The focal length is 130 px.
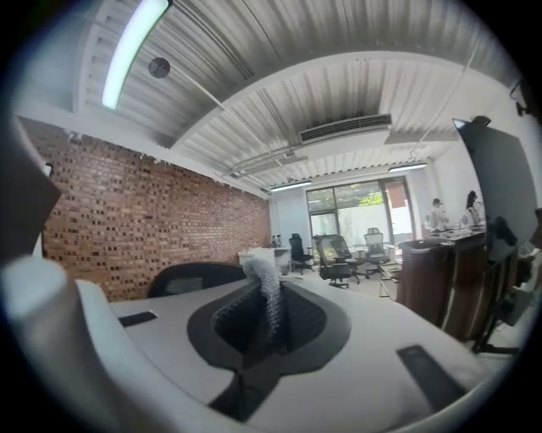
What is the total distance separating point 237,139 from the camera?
78.92 inches

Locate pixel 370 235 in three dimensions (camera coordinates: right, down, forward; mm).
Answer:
(2406, 471, 2641)

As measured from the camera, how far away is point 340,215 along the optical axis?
3759 mm

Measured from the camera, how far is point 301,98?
1.268m

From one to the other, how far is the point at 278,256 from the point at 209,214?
7.551 feet

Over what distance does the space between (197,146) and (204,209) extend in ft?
3.935

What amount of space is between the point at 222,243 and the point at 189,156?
1.837 m

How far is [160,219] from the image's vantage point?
1517 millimetres

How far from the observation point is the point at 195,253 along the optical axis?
6.391 ft

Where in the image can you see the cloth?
[267,292]

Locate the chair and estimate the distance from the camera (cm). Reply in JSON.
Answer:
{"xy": [190, 276], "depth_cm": 22.2}

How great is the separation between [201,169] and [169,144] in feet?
2.456

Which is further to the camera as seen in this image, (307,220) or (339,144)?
(307,220)

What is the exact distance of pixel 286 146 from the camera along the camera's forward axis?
212.8 centimetres

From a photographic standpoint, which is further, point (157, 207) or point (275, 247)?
point (275, 247)

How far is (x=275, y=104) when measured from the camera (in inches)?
53.70

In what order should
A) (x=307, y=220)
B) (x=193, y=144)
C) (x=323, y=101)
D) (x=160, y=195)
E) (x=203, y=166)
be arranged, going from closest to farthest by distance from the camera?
(x=323, y=101), (x=160, y=195), (x=193, y=144), (x=203, y=166), (x=307, y=220)

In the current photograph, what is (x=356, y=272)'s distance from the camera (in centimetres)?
241.6

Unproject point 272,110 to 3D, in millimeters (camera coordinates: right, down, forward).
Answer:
(17, -1444, 1461)
